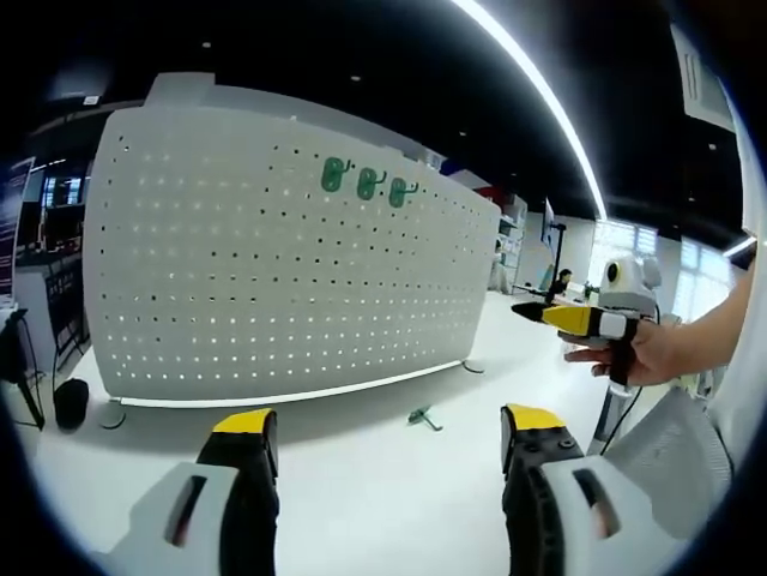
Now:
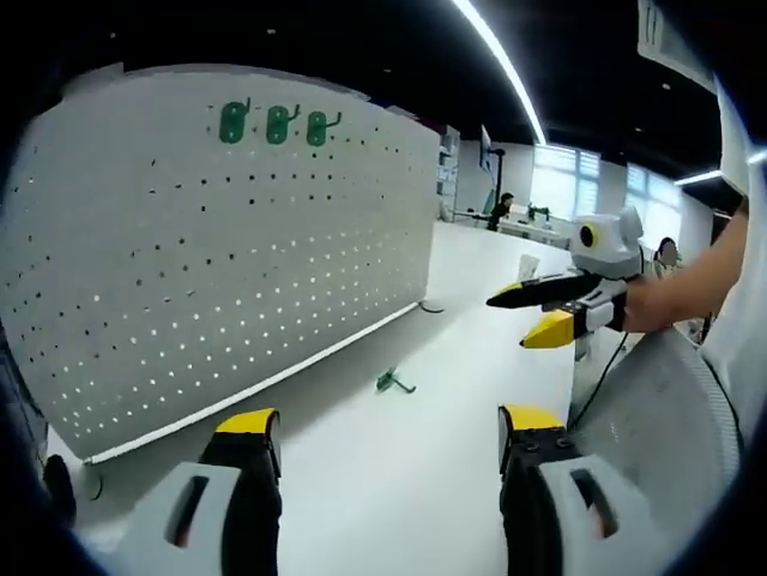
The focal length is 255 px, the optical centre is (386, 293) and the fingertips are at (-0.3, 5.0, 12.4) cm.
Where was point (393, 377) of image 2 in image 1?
[425, 415]
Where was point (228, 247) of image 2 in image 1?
[297, 273]
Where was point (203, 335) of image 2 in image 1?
[254, 337]
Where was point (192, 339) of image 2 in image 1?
[244, 337]
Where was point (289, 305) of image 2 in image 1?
[335, 334]
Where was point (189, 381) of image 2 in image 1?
[229, 371]
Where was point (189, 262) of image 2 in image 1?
[259, 274]
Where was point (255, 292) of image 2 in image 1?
[309, 316]
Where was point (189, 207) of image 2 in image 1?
[270, 230]
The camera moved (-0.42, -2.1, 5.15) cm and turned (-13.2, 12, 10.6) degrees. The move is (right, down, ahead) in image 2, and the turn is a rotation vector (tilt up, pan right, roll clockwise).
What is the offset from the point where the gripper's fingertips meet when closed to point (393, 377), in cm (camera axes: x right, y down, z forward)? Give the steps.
Match in image 1: (425, 415)
Lens distortion: too large to triangulate
Depth by eye ≈ 32.8 cm
Right of the camera ≈ 1.0 cm
Down from the camera ≈ 11.3 cm
From the fingertips = (right, down, depth) − fingertips = (1.0, 11.3, 32.8) − (-0.3, 5.0, 12.4) = (1.3, 6.3, 20.4) cm
Is that point where the fingertips would close? no
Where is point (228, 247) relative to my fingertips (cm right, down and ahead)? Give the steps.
Match in image 1: (297, 273)
Lens distortion: too large to triangulate
Depth by eye ≈ 21.4 cm
Right of the camera ≈ -15.7 cm
Down from the camera ≈ -4.5 cm
From the fingertips = (right, down, depth) − fingertips = (-15.7, -4.5, 21.4) − (-0.3, 5.0, 12.4) = (-15.4, -9.5, 9.0) cm
Is that point where the fingertips would close? no
